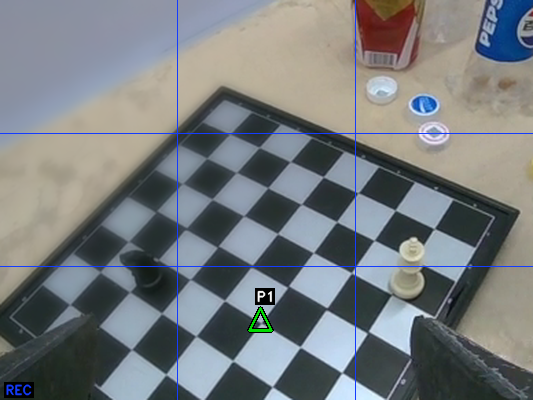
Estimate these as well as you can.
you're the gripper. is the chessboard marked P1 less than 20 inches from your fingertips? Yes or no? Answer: Yes
